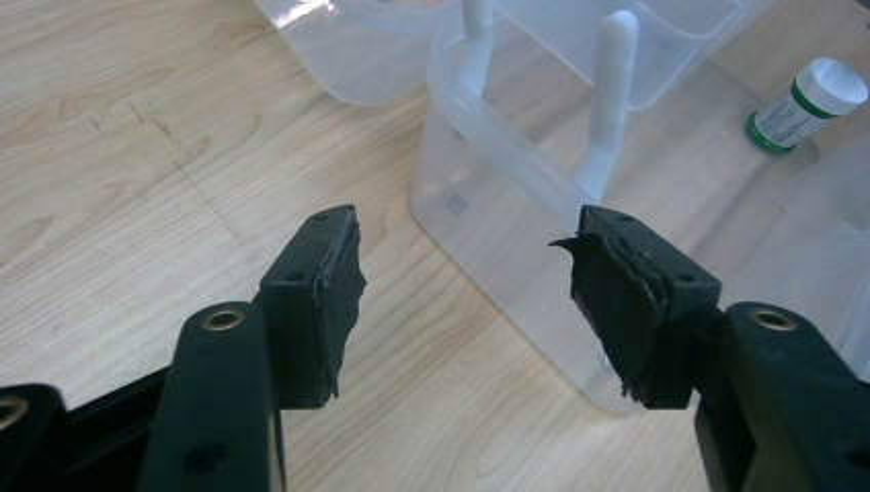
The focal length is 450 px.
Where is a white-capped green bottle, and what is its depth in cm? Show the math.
Location: (825, 93)
Edges: (790, 86), (819, 125)
Size in the image = √((819 - 790)² + (125 - 86)²) = 49 px
Actual size ≈ 3.3 cm
Distance = focal length × actual size / size in the image = 450 × 3.3 / 49 = 30.3 cm
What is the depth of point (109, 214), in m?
0.220
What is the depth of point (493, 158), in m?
0.162
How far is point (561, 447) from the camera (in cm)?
21.0
